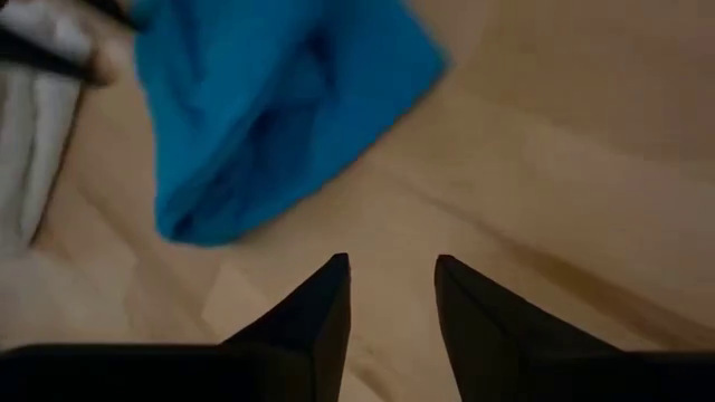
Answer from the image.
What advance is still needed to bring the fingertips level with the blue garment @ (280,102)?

Estimated 8.3 centimetres.

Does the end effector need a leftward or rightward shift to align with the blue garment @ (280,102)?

Should be left.

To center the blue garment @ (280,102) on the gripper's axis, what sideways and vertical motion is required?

It's 4.8 centimetres left and 4.0 centimetres up.

